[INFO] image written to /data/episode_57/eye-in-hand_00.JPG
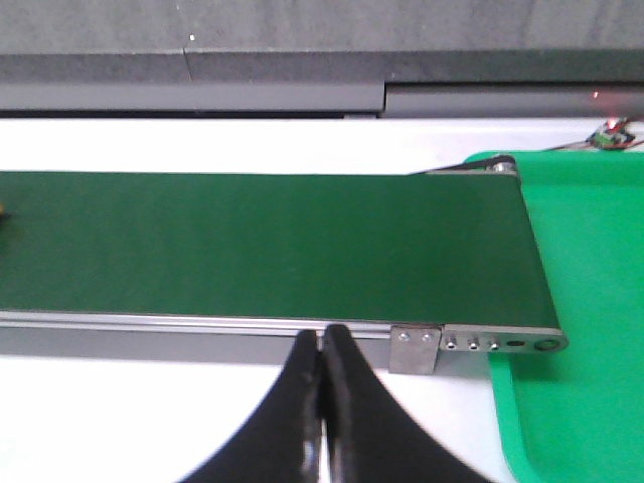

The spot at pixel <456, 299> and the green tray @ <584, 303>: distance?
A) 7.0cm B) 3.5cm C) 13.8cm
C)

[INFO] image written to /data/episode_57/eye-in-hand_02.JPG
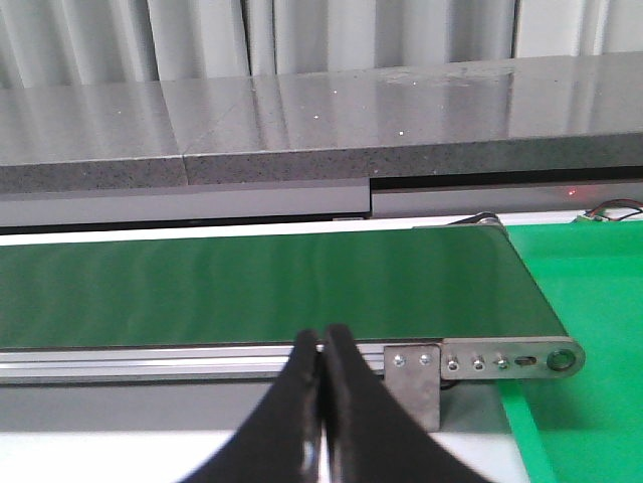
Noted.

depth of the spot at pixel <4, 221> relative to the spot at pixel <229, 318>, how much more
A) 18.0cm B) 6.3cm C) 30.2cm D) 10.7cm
C)

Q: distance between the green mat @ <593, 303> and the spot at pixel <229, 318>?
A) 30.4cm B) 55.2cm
A)

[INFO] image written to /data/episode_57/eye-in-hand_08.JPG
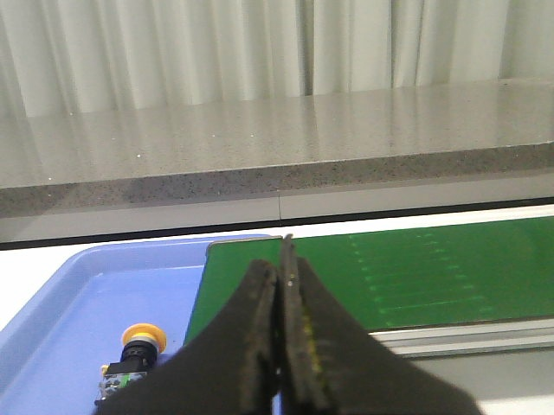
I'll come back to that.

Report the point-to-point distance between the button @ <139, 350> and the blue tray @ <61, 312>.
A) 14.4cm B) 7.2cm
A)

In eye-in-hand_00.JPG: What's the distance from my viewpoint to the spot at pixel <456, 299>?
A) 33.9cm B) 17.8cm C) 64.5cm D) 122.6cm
A)

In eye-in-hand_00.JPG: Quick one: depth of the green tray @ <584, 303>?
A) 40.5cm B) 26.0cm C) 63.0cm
A)

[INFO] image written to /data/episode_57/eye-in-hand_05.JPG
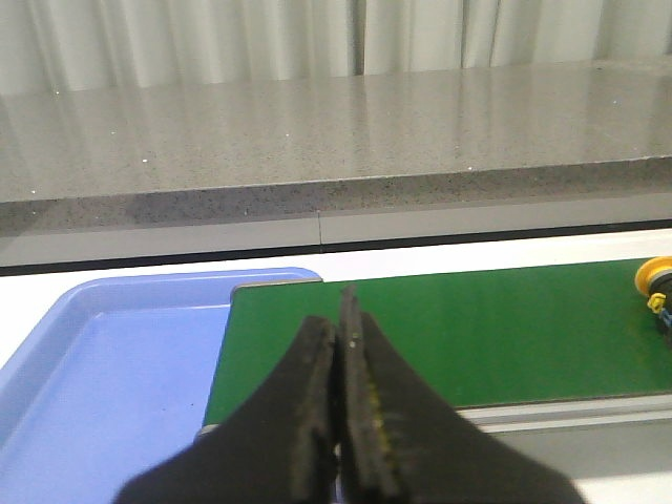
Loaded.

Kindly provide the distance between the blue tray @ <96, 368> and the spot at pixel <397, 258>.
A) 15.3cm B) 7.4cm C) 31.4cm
C)

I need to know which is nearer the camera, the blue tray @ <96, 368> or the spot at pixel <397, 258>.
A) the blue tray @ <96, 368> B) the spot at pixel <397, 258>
A)

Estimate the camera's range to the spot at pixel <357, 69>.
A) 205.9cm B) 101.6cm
B)

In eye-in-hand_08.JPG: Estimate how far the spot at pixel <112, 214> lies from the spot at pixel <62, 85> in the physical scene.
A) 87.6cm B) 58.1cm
B)

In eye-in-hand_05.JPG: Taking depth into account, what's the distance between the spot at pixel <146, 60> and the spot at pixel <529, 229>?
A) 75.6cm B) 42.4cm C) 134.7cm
A)

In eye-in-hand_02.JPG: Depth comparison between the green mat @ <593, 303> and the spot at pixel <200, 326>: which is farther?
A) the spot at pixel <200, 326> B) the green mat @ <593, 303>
B)

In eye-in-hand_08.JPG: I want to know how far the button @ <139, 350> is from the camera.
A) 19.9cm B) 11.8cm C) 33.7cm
C)

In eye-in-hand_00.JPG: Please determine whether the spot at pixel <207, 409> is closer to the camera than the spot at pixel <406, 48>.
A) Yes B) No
A)

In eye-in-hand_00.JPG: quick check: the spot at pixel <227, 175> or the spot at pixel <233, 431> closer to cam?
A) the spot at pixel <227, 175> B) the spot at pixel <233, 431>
B)

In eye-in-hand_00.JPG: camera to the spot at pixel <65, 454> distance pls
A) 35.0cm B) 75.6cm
A)

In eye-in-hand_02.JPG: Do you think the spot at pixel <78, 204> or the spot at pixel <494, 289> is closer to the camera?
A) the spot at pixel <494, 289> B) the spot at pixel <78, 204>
A)

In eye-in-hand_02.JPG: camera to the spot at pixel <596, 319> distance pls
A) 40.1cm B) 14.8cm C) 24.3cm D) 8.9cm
A)

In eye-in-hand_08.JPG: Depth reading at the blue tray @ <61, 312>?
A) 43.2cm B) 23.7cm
A)

